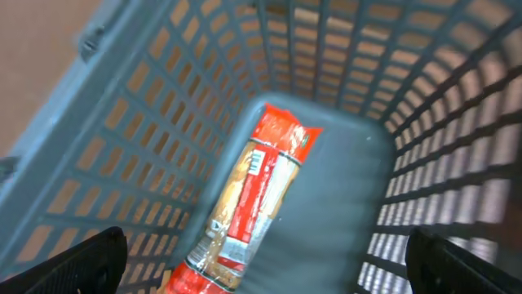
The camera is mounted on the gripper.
What tool-frame translation puts the tip on the basket at x=392, y=72? A rough figure will do.
Answer:
right 14 centimeters, up 2 centimeters and forward 22 centimeters
What's the approach-axis offset to the packet at x=209, y=273 from the fingertips? A rough figure will do.
Answer:
15 centimeters
If the end effector should aim straight at the packet at x=209, y=273, what in-plane move is needed? A rough figure will do.
Answer:
left 7 centimeters and down 21 centimeters
